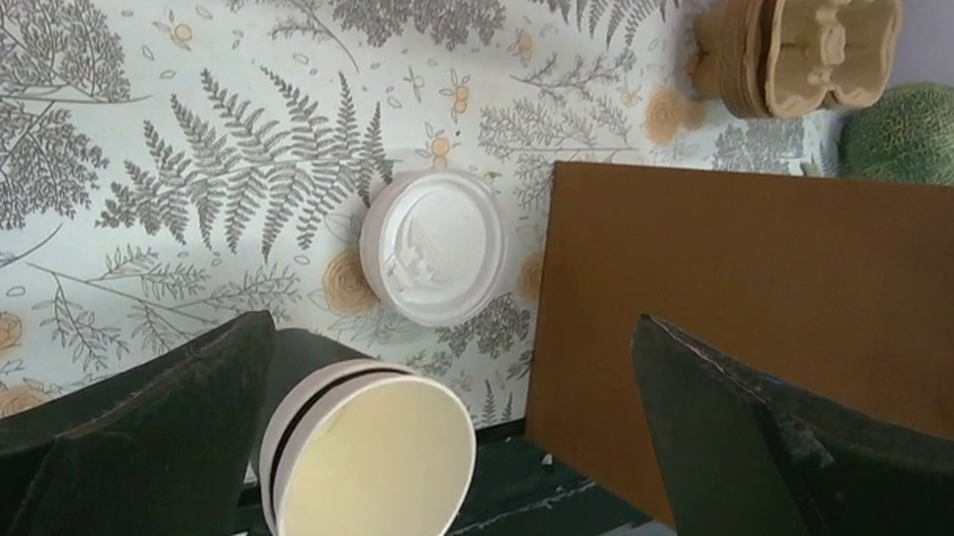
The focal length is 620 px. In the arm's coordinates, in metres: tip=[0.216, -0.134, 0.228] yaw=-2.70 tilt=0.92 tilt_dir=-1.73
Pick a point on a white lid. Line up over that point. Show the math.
White lid: at (431, 238)
Spot straight below the gripper: (214, 231)
Error right in the image ≈ 0.117 m
Error up in the image ≈ -0.010 m
Image right, in the arm's axes = (cos(yaw), sin(yaw)) = (cos(-2.70), sin(-2.70)) = (-0.904, -0.427)
Image up, in the arm's axes = (-sin(yaw), cos(yaw)) = (0.427, -0.904)
Move = error right × image right + error up × image up = 0.117 × (-0.904, -0.427) + (-0.010) × (0.427, -0.904) = (-0.110, -0.041) m
Target = tip + move = (0.216, -0.134) + (-0.110, -0.041) = (0.106, -0.175) m
Distance to move = √((-0.110)² + (-0.041)²) = 0.117 m
Lined up before the move (within 0.02 m)? 0.117 ≥ 0.02, so no
